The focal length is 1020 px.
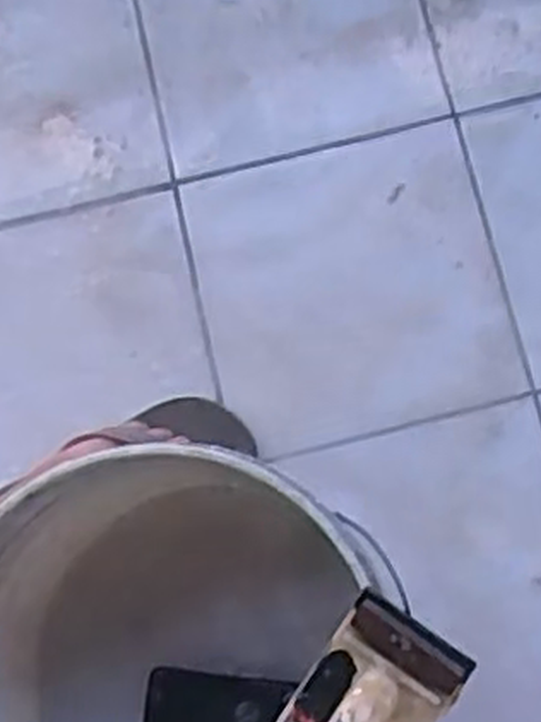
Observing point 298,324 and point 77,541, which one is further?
point 298,324

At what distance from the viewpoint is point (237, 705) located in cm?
81.5

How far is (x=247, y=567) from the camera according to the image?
0.844 metres

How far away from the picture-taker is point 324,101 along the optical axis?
1097mm

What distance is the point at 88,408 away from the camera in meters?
1.089

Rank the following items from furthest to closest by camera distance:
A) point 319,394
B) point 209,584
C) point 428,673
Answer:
point 319,394 > point 209,584 > point 428,673

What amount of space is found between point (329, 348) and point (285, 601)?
306 millimetres

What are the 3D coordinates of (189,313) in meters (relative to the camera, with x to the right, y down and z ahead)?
(-0.081, -0.050, 1.077)

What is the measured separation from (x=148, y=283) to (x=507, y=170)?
39.5cm

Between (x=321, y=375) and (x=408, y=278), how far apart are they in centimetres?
13.6

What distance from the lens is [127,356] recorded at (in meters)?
1.090

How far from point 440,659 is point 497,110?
62.6 cm

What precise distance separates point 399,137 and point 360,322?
0.663 ft

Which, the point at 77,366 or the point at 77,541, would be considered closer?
the point at 77,541

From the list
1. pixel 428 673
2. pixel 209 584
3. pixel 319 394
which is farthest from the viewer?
pixel 319 394

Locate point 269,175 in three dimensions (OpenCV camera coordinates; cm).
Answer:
(0.0, -20.1, 110.3)

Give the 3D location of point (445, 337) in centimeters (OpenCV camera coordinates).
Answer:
(18.0, -2.4, 103.6)

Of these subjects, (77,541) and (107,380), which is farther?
(107,380)

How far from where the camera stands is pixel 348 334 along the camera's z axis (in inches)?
41.30

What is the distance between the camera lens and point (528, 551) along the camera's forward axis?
97.7 centimetres

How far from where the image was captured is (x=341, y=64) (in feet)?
3.600

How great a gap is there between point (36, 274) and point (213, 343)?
20.7cm

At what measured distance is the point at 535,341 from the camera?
1.023 m
